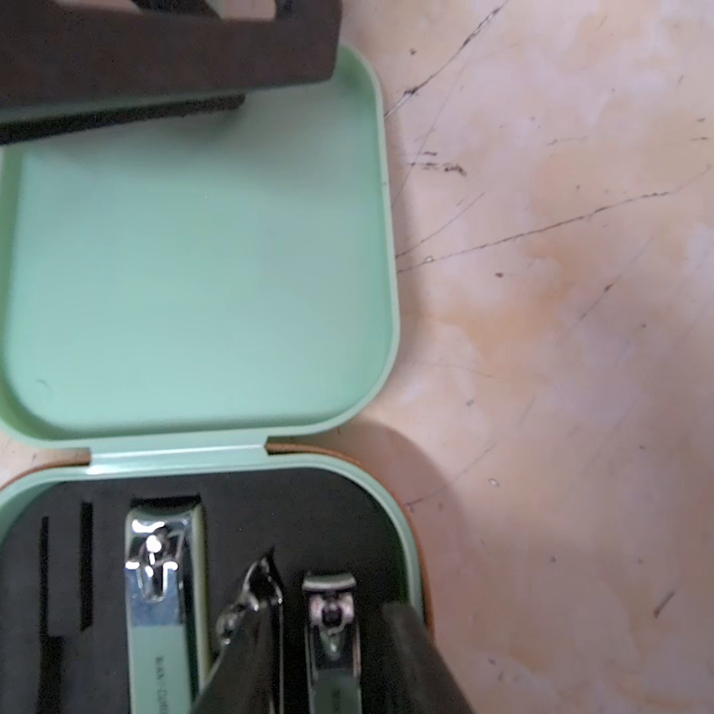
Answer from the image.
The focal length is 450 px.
After spinning the image a full circle, would the mint green case at (190,276) lie left or right of centre? Answer in JSON.
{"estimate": "left"}

To shift a digital zoom from framing the small clipper at (332,664) to framing the large silver clipper at (160,623), which horizontal direction must the view pan in the image, left or right? Answer in JSON.
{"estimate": "left"}

Is the list [the large silver clipper at (160,623), the small clipper at (332,664)] already sorted by image x from smallest to largest, with x growing rightward? Answer in JSON.
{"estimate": "yes"}

